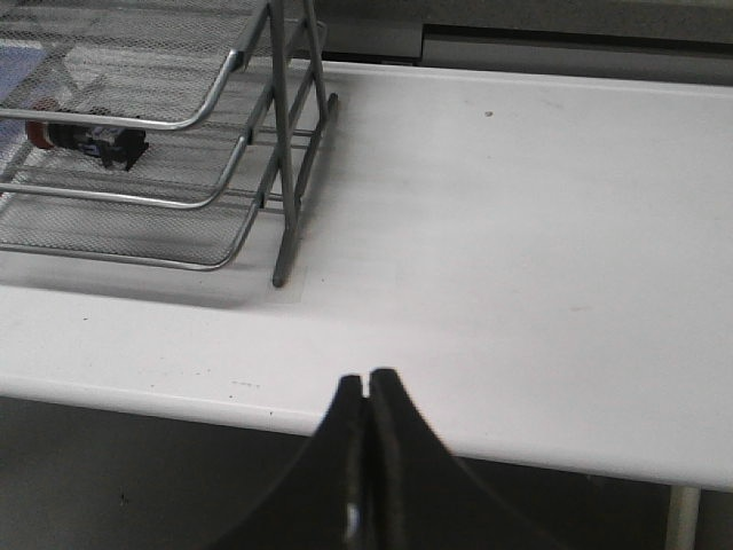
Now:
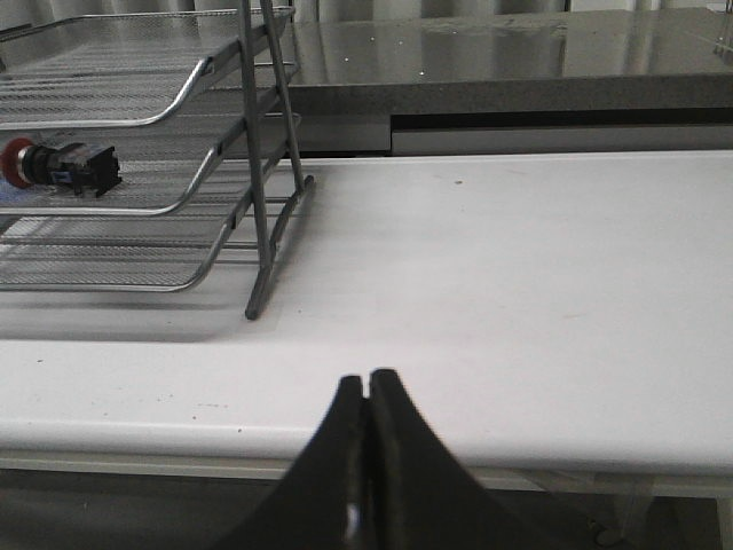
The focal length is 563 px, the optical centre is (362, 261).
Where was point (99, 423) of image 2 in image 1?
[147, 394]
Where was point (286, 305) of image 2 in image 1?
[310, 271]
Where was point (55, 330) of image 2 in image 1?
[95, 283]
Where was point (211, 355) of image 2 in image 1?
[242, 326]
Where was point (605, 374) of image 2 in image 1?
[599, 379]
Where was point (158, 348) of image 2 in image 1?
[193, 314]
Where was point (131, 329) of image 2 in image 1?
[165, 288]
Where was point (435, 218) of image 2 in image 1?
[461, 165]
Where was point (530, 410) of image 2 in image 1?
[526, 414]
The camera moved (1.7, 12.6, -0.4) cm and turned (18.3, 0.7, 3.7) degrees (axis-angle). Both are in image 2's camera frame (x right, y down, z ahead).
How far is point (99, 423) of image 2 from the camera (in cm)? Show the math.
Match in image 1: (147, 394)
Lens distortion: small
Corrected for the turn = (147, 394) rotated by (-18.3, -0.7, -3.7) degrees = (123, 626)
Disparity in y = 626 - 423 = 203 px
Pixels from centre = 626 - 261 = 365 px
Depth = (focal length * move down - pixels from centre * move ahead) / disparity = (563 * 12.6 - 365 * (-0.4)) / 203 = (7093.8 - (-146)) / 203 = 7239.8 / 203 = 35.7 cm
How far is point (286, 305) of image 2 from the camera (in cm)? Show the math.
Match in image 1: (310, 271)
Lens distortion: small
Corrected for the turn = (310, 271) rotated by (-18.3, -0.7, -3.7) degrees = (307, 462)
Disparity in y = 462 - 305 = 157 px
Pixels from centre = 462 - 261 = 201 px
Depth = (focal length * move down - pixels from centre * move ahead) / disparity = (563 * 12.6 - 201 * (-0.4)) / 157 = (7093.8 - (-80.4)) / 157 = 7174.2 / 157 = 45.7 cm
